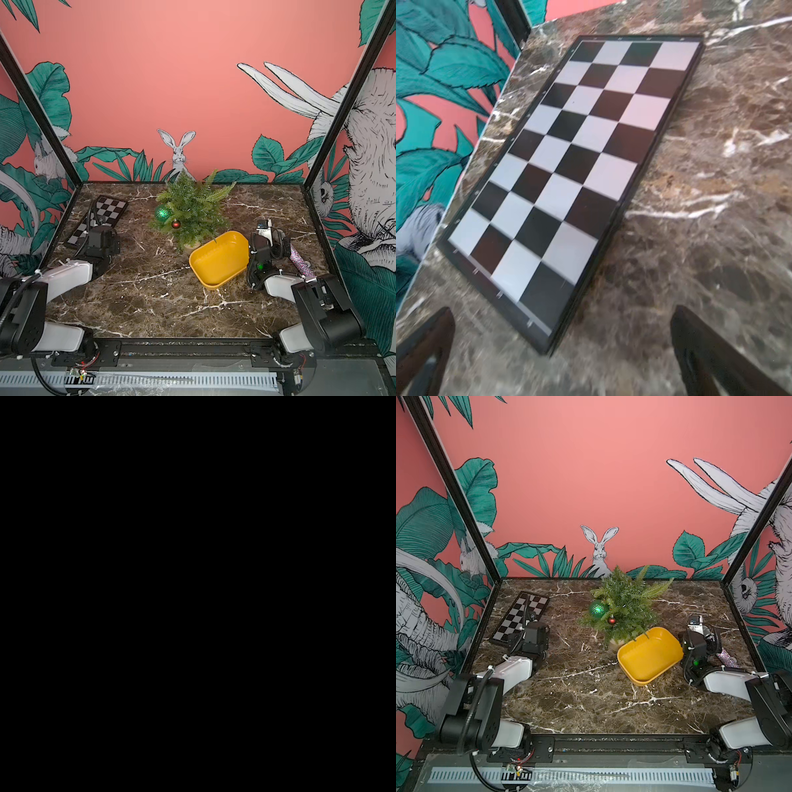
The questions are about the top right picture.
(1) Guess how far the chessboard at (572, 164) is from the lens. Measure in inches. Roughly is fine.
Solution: Around 8 inches.
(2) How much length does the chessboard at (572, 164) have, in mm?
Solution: Around 276 millimeters.
